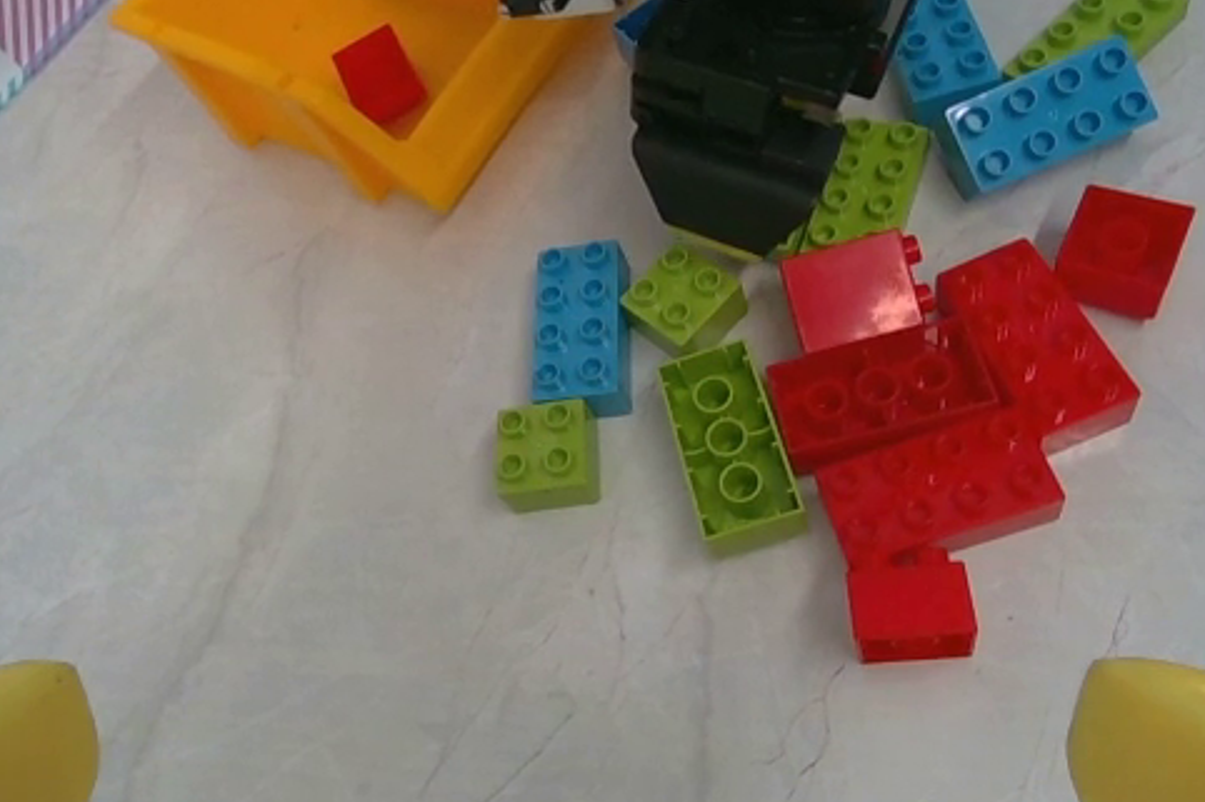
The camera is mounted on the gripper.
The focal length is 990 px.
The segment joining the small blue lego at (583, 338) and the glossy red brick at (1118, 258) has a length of 6.8 inches.
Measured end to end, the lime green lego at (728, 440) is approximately 2.6 inches.
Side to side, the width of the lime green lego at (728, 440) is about 1.3 inches.
